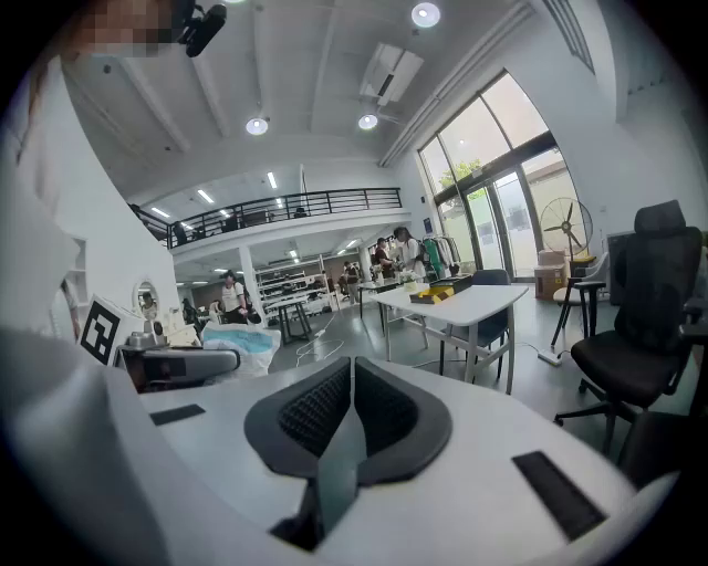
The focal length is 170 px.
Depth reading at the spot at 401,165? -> 5.09 meters.
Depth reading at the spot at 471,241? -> 3.68 meters.
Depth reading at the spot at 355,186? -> 5.21 meters.
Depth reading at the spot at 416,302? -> 0.98 meters.
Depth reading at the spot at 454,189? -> 3.76 meters.
